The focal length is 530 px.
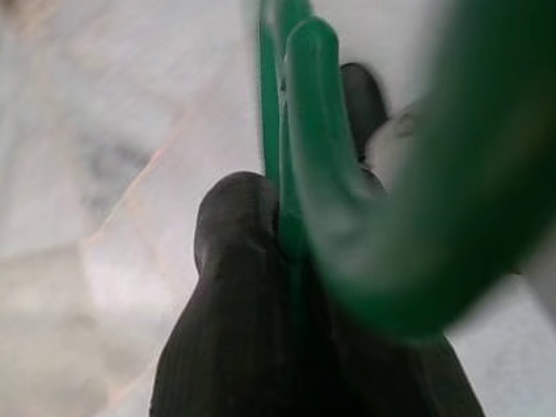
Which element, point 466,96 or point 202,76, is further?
point 202,76

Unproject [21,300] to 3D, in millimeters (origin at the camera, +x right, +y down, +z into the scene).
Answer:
(-341, 123, 681)

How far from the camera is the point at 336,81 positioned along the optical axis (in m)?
0.091

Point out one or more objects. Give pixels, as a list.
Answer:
- green hanger (317, 123)

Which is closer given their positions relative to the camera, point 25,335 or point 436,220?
point 436,220

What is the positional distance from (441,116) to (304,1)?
5.4 centimetres

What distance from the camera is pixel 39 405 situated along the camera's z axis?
719mm

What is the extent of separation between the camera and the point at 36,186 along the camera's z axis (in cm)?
66.2

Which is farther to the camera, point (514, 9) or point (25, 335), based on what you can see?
point (25, 335)

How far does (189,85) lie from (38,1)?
0.707 ft

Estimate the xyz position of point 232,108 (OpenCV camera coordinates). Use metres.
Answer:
(-0.056, -0.121, 0.631)

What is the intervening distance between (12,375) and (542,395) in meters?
0.688

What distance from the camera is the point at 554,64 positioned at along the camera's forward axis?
0.241ft

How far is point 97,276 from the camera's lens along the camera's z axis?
670 mm

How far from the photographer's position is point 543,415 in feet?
2.198

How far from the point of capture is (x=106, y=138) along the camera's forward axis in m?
0.646

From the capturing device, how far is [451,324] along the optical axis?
0.084m

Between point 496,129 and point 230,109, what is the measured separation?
0.572 metres
